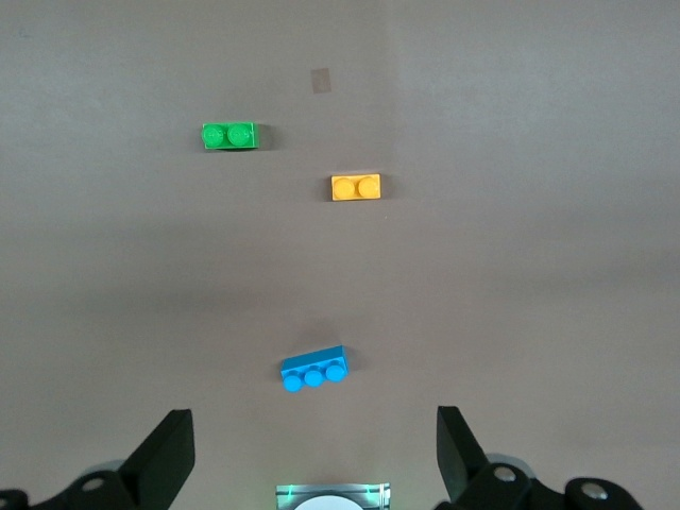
Taken left-right from the claw, the green two-stud brick seen at (235,135) is located 5 inches to the left.
In the wrist camera image, the vertical offset of the green two-stud brick seen at (235,135) from the gripper's pointing line is 7 inches up.
For pointing at the orange-yellow two-stud yellow block seen at (347,186), the required shift in the wrist image is up.
With the gripper as reference, the orange-yellow two-stud yellow block seen at (347,186) sits to the right.
The green two-stud brick seen at (235,135) has a depth from the camera of 20 inches.
